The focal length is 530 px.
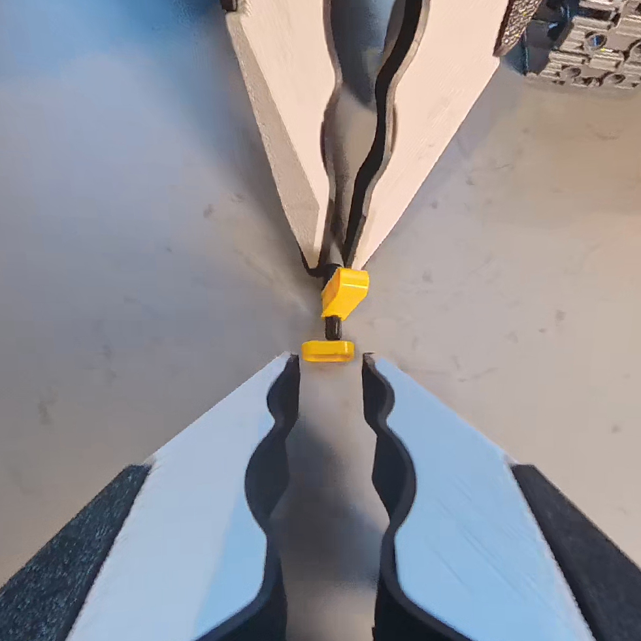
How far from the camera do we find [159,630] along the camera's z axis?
0.061 metres

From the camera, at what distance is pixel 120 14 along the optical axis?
196 mm

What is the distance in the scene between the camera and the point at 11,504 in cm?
13.6

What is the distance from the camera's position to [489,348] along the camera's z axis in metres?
0.165

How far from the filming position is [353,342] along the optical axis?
0.162 metres

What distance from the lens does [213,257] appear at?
0.168 metres

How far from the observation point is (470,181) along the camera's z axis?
187mm

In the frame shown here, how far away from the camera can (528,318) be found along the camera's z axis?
0.560 feet
